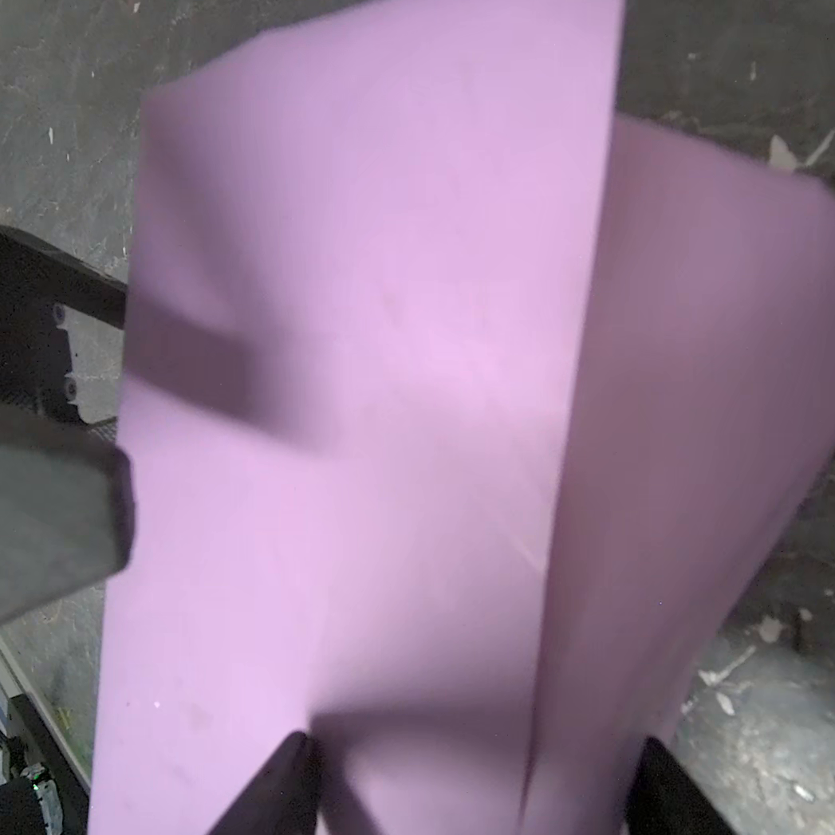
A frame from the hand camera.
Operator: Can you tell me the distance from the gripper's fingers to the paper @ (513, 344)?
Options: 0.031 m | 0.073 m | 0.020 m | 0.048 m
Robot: 0.073 m
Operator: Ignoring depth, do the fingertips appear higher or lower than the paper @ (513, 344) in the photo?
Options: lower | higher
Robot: lower
